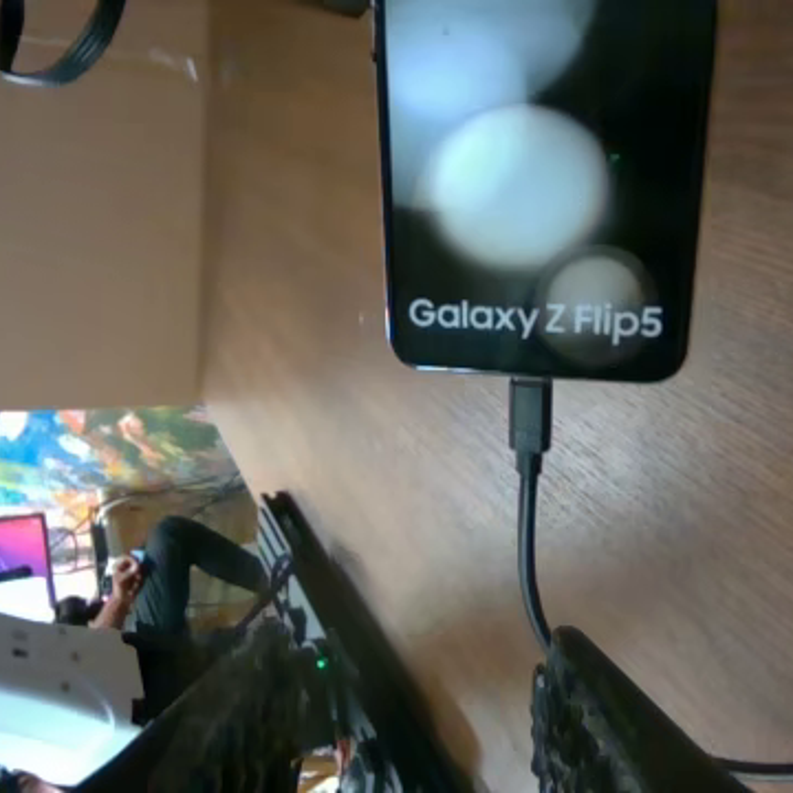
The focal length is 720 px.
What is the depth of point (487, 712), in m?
0.345
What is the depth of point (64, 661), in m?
0.347
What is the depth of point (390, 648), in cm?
44.0
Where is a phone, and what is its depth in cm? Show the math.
Location: (545, 91)
Edges: (384, 190), (701, 190)
Span in the image = 701 - 384 = 317 px
Real span ≈ 7.0 cm
Distance from the camera = focal length × real span / span in the image = 720 × 7.0 / 317 = 15.9 cm
